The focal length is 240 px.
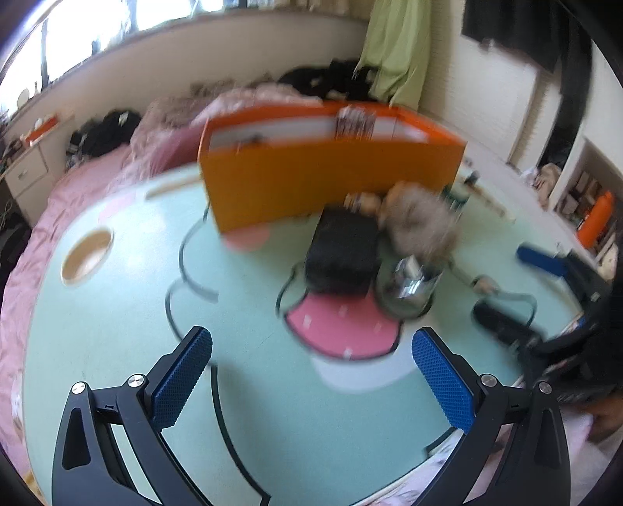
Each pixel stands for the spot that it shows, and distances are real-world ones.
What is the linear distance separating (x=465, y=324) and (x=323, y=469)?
0.449 ft

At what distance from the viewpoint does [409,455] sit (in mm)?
95

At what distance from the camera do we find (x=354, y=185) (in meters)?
0.197

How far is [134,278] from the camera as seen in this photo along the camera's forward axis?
0.495ft

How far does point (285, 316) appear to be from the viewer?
0.488ft

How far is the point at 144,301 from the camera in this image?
0.141 metres

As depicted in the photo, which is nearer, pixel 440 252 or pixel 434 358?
pixel 434 358

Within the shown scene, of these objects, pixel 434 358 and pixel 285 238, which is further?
pixel 285 238

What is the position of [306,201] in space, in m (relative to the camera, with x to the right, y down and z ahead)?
(-0.005, -0.055, 0.195)

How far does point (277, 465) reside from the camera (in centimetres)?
8.9

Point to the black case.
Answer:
[343,253]

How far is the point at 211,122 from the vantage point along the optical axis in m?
0.215

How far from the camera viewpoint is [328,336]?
143 mm

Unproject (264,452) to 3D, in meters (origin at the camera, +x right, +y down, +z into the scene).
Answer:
(-0.025, 0.096, 0.093)

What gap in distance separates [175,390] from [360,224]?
148mm

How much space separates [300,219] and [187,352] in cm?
15.7

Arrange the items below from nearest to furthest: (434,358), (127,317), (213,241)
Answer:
(434,358)
(127,317)
(213,241)

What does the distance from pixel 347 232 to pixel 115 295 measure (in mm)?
185
